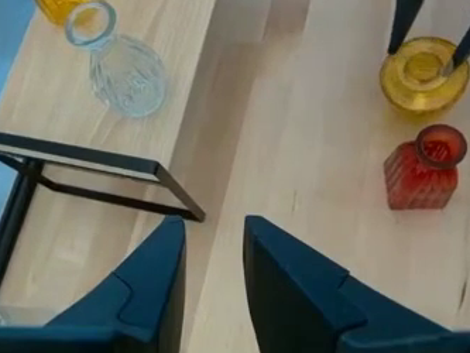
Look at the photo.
How far away from the fingertips is the yellow vase seen at [421, 92] in centimetres? Roughly is fine. Digits only. 39
To center the gripper on the red vase seen at [421, 164], go left or right? right
Distance the end effector must still advance to come level with the red vase seen at [421, 164] in centimetres? Roughly is fine. Digits only. 26
